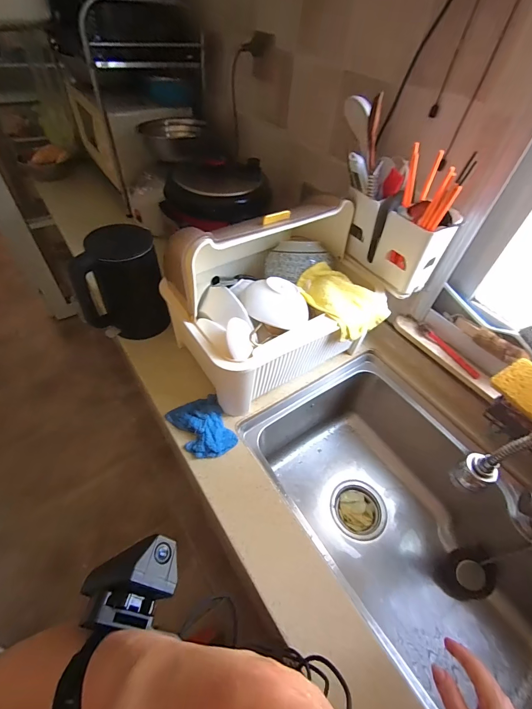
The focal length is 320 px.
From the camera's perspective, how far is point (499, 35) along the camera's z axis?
472 millimetres

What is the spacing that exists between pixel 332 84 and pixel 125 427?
1433 millimetres

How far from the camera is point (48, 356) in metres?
1.56

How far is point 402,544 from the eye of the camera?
77.6 cm

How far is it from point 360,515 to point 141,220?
108.8 cm

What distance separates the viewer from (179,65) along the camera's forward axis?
994mm

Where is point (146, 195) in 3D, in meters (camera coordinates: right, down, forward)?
(-0.366, -0.487, 0.991)

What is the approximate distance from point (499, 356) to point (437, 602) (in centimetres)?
54.4

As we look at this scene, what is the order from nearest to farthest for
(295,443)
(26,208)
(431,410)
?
1. (431,410)
2. (295,443)
3. (26,208)

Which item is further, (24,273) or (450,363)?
(24,273)

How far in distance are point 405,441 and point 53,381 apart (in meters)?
1.55

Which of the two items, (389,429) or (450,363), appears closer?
(450,363)

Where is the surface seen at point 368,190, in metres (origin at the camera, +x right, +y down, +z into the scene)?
(0.201, -0.319, 0.630)

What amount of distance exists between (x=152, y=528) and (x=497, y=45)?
5.441 ft

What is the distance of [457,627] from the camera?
65.5cm

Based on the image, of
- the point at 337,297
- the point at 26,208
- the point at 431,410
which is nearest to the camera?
the point at 337,297

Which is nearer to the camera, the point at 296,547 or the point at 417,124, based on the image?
the point at 296,547

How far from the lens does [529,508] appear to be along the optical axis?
563mm

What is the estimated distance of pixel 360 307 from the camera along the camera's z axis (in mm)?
665

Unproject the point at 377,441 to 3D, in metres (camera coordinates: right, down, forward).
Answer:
(0.320, 0.248, 0.906)

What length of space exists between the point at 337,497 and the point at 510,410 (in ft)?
1.54

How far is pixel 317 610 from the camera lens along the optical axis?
0.47 m

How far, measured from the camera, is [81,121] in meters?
1.27
